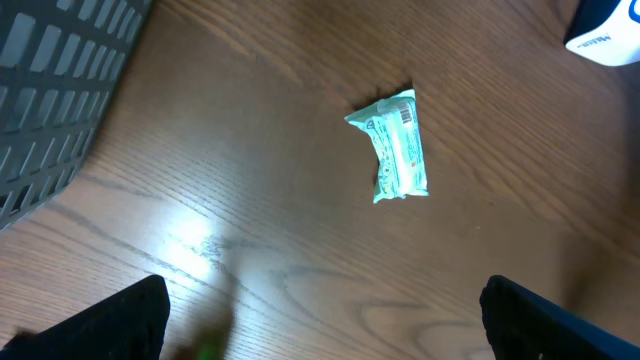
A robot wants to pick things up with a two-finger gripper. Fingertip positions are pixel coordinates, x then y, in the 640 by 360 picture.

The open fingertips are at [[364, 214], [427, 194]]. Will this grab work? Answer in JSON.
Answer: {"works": false, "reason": "slips"}

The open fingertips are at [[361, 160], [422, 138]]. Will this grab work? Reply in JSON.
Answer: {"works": true}

